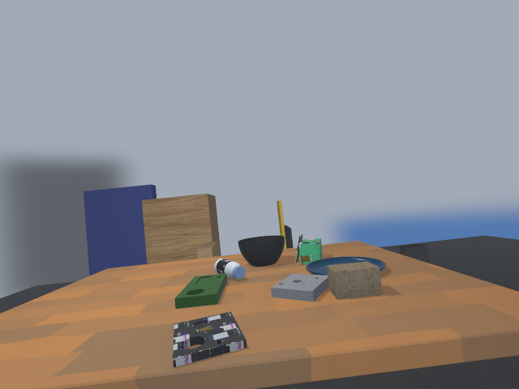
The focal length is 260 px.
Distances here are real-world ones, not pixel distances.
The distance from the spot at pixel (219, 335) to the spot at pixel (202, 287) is 21.2 cm.
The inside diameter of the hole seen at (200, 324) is 2.7 cm.
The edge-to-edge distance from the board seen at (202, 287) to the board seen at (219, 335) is 7.7 cm.
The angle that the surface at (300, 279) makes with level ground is 3 degrees.
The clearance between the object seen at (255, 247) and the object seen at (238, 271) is 5.6 cm.
